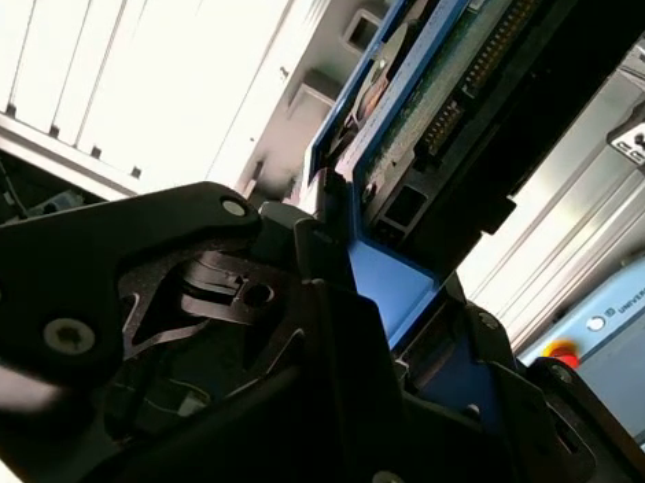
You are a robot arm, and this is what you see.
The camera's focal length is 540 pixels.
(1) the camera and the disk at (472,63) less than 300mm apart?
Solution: yes
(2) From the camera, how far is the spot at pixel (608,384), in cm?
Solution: 58.0cm
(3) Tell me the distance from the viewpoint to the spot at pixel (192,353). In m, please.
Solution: 1.650m
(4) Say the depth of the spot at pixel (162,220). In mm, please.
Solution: 97mm
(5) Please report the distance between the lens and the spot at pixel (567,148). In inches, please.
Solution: 19.4in
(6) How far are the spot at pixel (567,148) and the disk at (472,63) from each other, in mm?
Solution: 419mm
